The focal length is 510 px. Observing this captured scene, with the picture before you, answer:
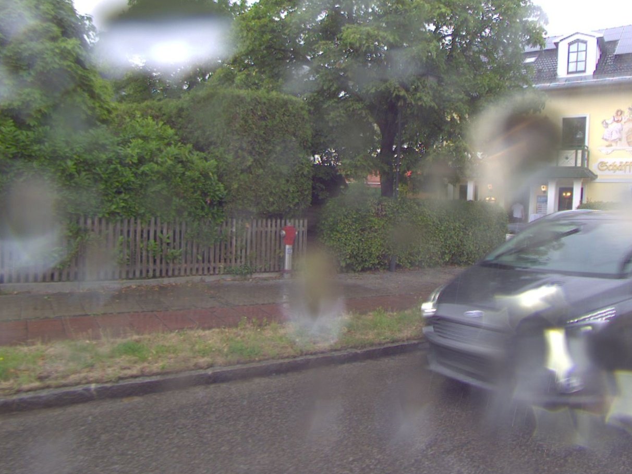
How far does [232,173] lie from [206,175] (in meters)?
0.46

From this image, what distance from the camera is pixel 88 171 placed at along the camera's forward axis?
25.8 feet

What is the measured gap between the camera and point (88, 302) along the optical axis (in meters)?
8.00

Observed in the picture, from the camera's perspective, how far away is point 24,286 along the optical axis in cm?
749

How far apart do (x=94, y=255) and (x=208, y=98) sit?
3.24 m

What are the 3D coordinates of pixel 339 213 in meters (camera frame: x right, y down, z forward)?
(0.48, -0.48, 10.55)

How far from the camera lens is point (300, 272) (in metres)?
10.1

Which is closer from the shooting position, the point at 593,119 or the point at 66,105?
the point at 66,105

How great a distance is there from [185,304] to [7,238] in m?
2.88

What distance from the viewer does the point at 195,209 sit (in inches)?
352

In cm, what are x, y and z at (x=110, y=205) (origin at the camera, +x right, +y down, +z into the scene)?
(-321, -48, 807)

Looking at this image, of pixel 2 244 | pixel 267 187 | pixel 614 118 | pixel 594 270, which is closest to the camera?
pixel 594 270

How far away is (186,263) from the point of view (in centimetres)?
900

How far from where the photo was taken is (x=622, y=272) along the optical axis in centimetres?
436

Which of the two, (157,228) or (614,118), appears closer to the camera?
(157,228)

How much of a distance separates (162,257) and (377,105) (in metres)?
7.12

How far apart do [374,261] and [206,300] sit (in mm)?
4371

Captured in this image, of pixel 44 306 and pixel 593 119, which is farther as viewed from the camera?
pixel 593 119

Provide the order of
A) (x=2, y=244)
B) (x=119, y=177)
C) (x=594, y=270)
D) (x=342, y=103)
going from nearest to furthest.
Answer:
(x=594, y=270), (x=2, y=244), (x=119, y=177), (x=342, y=103)

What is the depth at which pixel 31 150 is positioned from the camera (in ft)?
24.0

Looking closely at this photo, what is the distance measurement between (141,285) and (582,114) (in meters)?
20.5

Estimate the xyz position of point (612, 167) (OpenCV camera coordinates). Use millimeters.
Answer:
(12486, -2826, 21265)

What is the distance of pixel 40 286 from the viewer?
764cm
